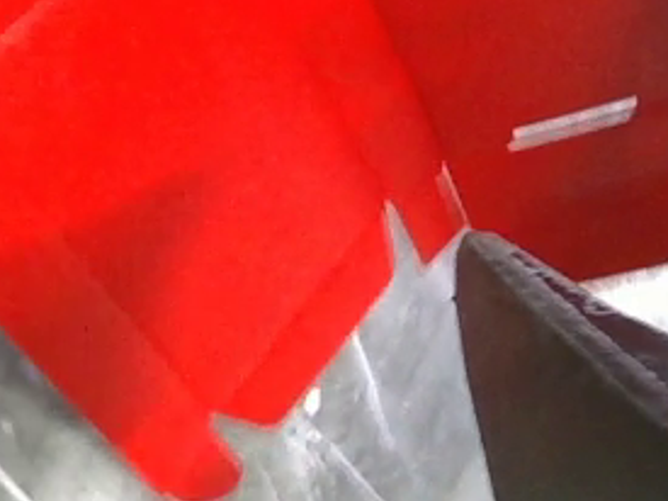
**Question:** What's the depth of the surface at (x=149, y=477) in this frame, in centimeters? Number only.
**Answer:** 24.9

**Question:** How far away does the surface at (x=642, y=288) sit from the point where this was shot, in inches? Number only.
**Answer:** 17.0

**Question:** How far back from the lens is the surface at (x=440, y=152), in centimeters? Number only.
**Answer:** 28.2

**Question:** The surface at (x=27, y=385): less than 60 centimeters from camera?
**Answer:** yes

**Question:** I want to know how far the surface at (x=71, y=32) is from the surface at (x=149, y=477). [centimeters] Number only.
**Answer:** 11.7

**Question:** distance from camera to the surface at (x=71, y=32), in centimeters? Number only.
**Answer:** 19.7

